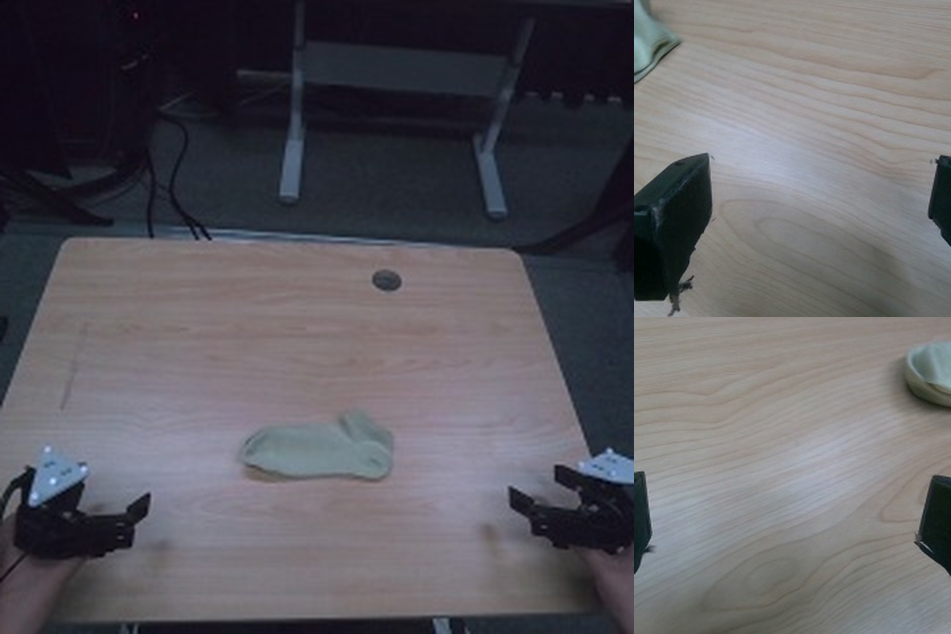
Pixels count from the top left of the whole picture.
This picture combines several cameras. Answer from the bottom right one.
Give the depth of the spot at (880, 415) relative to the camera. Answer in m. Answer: The depth is 0.203 m.
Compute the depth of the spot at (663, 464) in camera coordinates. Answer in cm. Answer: It's about 14.7 cm away.
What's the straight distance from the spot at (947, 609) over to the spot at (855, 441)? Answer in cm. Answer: About 9.9 cm.
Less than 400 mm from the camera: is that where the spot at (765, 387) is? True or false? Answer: True.
